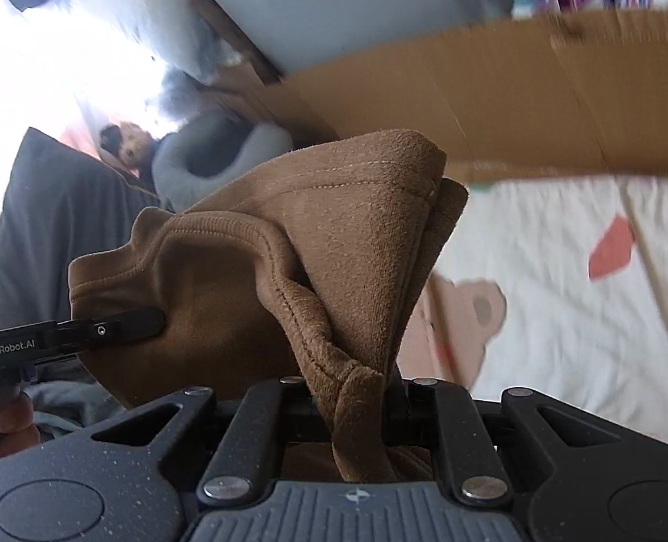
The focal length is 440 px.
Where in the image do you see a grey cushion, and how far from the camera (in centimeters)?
[211,152], 84.4 centimeters

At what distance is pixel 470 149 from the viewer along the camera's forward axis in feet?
1.979

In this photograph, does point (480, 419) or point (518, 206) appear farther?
point (518, 206)

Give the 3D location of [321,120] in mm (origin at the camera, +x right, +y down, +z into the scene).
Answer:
(-25, -279, 775)

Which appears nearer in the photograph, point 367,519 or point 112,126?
point 367,519

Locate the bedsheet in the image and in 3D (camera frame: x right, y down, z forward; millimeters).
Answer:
[628,270], at (295, 1, 365)

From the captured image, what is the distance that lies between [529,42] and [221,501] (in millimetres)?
490

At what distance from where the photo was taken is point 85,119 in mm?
837

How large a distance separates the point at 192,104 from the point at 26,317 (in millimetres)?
581

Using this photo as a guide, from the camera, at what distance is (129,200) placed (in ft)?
2.780

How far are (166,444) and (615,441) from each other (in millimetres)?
80

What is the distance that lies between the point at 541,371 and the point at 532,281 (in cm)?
11.3

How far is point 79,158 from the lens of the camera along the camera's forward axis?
79.3 cm

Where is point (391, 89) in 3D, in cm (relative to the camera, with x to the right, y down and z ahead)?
(8.1, -26.5, 59.4)

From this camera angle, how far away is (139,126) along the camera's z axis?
2.925ft

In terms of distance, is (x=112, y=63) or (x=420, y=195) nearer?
(x=420, y=195)

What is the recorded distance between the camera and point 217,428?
0.085m

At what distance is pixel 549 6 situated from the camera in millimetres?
394

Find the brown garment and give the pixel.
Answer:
(304,223)

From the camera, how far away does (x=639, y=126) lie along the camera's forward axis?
0.367 m
